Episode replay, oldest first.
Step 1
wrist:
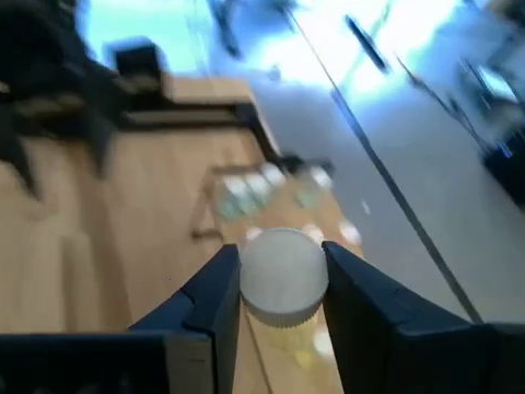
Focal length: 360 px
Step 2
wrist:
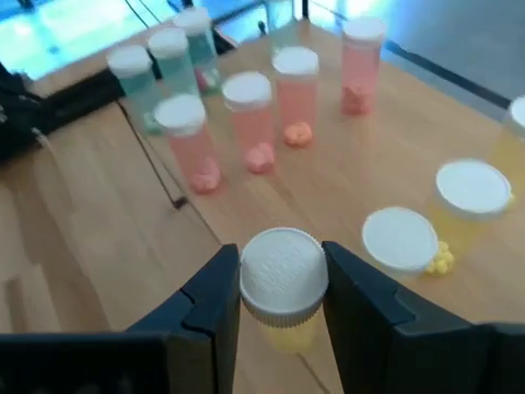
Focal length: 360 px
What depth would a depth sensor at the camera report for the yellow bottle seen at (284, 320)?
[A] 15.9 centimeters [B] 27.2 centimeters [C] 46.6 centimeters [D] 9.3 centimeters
D
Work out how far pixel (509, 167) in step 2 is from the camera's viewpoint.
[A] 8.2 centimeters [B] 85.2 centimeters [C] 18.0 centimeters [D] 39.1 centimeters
C
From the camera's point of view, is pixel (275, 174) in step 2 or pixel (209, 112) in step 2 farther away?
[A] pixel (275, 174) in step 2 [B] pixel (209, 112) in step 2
B
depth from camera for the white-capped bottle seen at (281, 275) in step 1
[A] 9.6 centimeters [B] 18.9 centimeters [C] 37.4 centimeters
A
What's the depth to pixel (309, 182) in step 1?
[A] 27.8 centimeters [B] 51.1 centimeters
B
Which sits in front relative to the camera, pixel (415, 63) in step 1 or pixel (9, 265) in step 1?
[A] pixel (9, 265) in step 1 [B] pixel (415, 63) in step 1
A
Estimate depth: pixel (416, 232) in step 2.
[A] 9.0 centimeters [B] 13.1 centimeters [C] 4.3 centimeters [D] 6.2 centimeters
B
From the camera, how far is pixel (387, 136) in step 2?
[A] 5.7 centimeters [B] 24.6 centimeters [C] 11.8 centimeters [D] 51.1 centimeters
B
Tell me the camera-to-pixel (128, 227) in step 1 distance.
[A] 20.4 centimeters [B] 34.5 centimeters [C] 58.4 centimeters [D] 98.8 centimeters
C
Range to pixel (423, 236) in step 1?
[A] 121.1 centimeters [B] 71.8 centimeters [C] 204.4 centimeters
C
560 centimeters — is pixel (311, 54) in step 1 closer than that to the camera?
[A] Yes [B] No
A
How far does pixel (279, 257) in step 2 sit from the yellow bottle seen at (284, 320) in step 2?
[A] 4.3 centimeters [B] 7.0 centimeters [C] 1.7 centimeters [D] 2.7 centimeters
C
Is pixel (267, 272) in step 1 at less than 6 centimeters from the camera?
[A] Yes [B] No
B
